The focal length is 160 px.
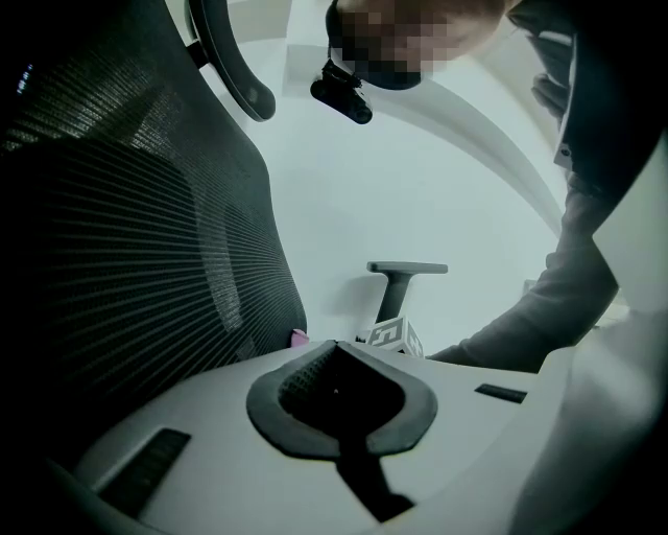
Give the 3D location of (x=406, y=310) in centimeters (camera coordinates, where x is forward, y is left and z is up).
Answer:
(49.3, -25.5, -15.4)

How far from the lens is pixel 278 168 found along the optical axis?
42.6cm

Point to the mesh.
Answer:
(125, 241)

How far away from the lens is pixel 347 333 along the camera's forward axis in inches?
18.58

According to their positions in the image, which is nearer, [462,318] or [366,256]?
[366,256]

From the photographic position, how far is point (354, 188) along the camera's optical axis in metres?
0.457

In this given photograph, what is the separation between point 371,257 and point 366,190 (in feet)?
0.696

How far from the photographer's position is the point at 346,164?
1.479ft

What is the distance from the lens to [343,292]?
18.35 inches

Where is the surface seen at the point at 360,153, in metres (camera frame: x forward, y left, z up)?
(0.455, -0.098, 0.375)

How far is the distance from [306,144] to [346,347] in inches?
22.26

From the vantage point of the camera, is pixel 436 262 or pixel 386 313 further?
pixel 436 262

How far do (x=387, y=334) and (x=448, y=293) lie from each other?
19.47 inches

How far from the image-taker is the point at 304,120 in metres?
0.426

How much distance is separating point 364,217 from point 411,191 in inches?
8.19

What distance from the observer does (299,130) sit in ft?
1.400

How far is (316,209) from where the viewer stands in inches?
17.56

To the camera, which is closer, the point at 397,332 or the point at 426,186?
the point at 397,332
